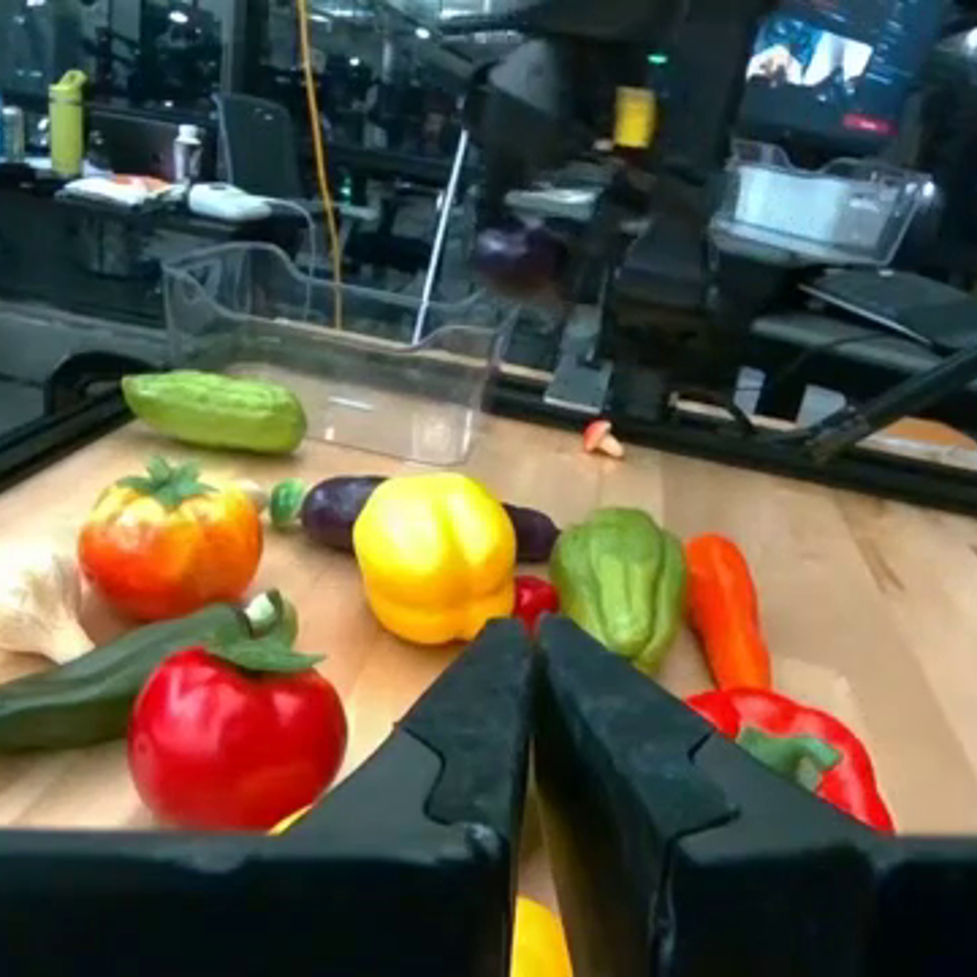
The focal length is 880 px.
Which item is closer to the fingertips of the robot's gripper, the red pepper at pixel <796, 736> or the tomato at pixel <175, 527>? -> the red pepper
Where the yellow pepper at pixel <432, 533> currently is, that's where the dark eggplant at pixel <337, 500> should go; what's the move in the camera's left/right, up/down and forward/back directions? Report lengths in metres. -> right 0.054 m / down 0.015 m / back 0.081 m
